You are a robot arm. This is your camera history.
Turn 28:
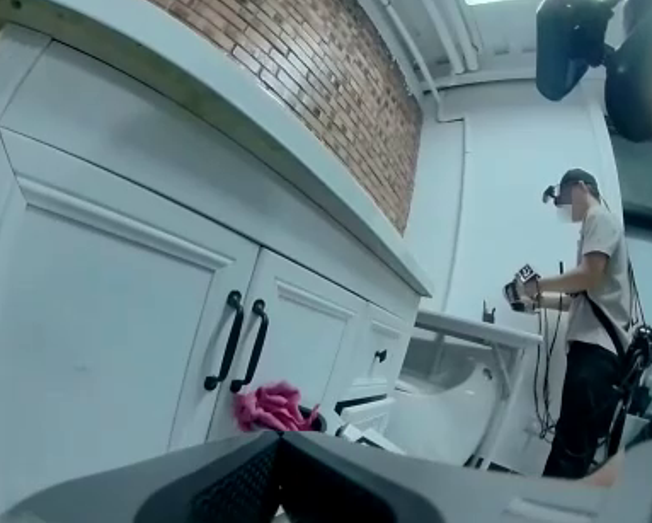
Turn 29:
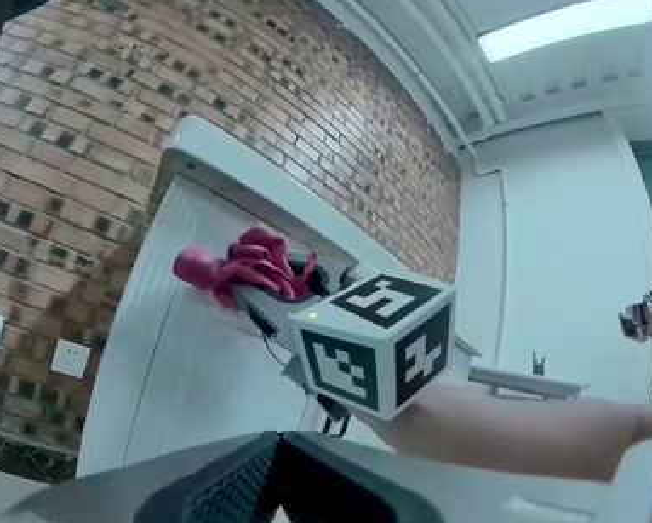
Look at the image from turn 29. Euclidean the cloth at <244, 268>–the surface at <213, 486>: 0.192 metres
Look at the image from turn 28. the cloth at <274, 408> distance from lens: 0.291 metres
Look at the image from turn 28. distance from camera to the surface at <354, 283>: 0.481 metres
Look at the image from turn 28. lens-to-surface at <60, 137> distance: 0.129 metres
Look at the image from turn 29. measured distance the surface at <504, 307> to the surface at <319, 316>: 1.864 metres
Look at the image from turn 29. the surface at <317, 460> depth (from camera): 0.073 metres
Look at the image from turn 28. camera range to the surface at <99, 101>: 0.150 metres
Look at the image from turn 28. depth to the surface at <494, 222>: 1.617 metres
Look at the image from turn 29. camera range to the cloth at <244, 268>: 0.228 metres
